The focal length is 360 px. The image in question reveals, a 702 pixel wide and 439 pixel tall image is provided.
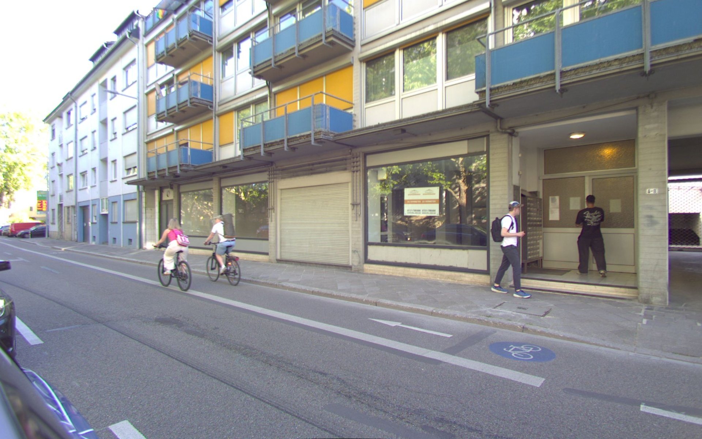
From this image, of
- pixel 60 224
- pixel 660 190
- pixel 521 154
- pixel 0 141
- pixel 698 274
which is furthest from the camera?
pixel 0 141

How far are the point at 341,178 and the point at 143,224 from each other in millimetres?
15548

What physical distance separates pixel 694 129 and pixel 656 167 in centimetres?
93

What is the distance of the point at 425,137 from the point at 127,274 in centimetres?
1033

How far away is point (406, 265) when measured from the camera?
9506 millimetres

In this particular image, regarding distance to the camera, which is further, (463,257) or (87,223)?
(87,223)

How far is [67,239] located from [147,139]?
65.5ft

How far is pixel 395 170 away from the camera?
10.7 meters

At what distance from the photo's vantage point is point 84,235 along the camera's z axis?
3140 centimetres

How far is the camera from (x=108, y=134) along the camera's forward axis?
25.7 meters

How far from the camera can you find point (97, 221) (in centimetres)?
2756

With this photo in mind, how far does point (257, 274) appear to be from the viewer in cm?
1081

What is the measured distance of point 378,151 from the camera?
1014 cm

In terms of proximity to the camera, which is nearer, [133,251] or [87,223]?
[133,251]

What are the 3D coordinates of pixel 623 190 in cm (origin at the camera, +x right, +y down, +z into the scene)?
(644, -64, 845)

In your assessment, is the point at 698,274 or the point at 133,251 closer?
the point at 698,274

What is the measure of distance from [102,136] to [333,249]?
25.1 meters

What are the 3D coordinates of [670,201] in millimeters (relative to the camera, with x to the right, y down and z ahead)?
(5378, -280, 6049)

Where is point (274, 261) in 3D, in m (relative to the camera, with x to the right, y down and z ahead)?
(-2.53, 1.51, 13.04)

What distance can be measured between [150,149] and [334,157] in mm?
14629

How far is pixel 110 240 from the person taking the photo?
25212 millimetres

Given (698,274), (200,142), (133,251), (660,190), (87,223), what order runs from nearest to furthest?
(660,190), (698,274), (200,142), (133,251), (87,223)

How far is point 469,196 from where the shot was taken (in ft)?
53.4
